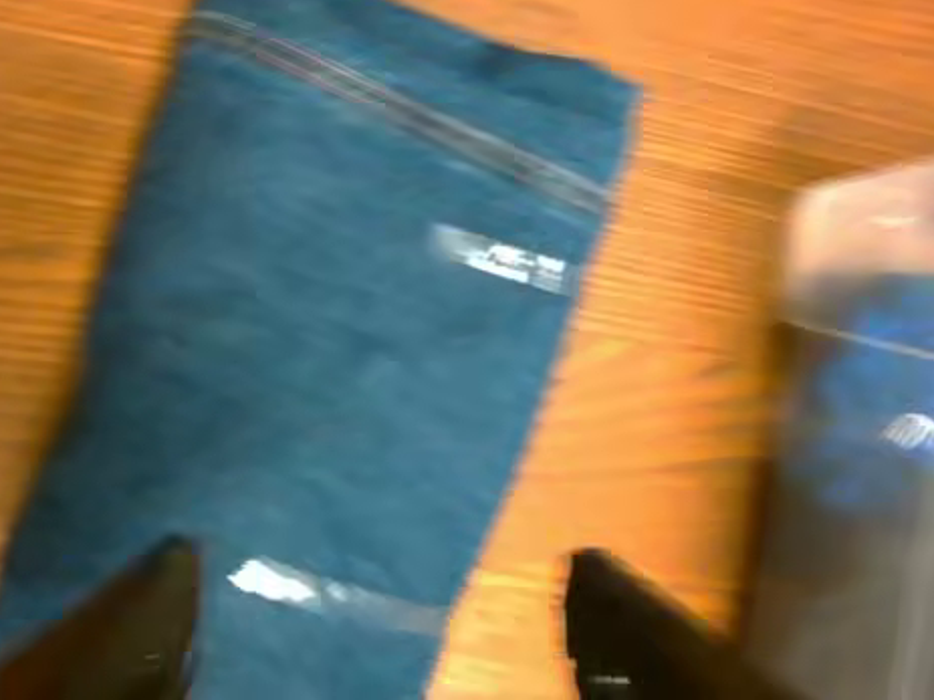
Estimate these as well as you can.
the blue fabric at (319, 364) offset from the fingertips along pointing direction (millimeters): 166
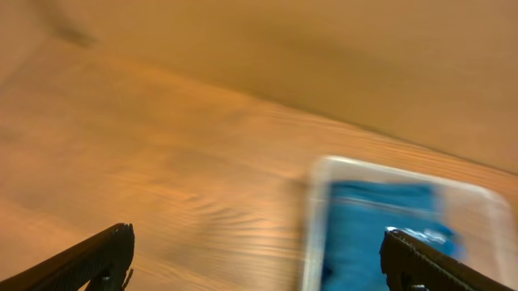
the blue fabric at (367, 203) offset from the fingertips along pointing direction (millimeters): 267
